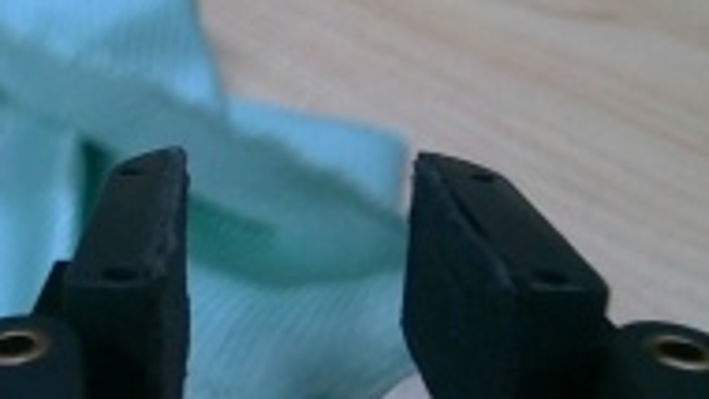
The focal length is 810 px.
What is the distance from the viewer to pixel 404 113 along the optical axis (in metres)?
0.205

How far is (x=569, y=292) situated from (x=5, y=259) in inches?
5.45

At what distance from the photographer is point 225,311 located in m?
0.164

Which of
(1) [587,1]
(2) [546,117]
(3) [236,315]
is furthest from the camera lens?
(1) [587,1]

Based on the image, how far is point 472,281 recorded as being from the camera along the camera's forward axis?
83mm

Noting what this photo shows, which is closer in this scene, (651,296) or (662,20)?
(651,296)

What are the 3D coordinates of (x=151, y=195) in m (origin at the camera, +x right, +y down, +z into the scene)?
(-0.022, 0.000, 0.087)

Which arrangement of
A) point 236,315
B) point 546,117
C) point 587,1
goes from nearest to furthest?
1. point 236,315
2. point 546,117
3. point 587,1

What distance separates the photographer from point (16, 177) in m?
0.181

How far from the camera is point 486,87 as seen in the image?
210mm

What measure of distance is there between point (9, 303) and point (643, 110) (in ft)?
0.510

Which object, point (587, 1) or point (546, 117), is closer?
point (546, 117)

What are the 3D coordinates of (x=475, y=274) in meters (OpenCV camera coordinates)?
(0.011, 0.007, 0.082)

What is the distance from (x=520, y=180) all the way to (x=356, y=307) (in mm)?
54

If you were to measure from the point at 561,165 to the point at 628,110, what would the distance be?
0.081 feet

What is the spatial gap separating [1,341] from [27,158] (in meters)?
0.126

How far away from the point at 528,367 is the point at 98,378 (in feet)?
0.127

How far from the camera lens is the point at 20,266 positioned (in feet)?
0.567

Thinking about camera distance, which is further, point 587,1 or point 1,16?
point 587,1

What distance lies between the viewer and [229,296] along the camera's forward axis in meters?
0.166

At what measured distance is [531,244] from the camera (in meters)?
0.082

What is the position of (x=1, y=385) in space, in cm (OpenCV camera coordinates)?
(-2.8, 1.5, 6.1)

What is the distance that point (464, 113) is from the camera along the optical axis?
206 millimetres
